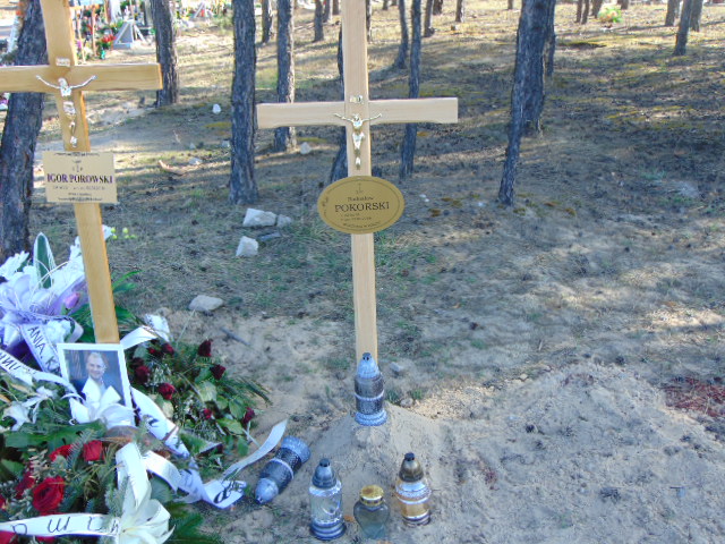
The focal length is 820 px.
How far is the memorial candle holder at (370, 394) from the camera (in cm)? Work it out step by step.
Edge pixels: (369, 353), (371, 426)
Real size ≈ 23.7 cm
Size in the image = sqrt((371 - 369)^2 + (426 - 353)^2) = 73 px
Depth = focal length * real size / size in the image = 820 * 23.7 / 73 = 266.2 cm
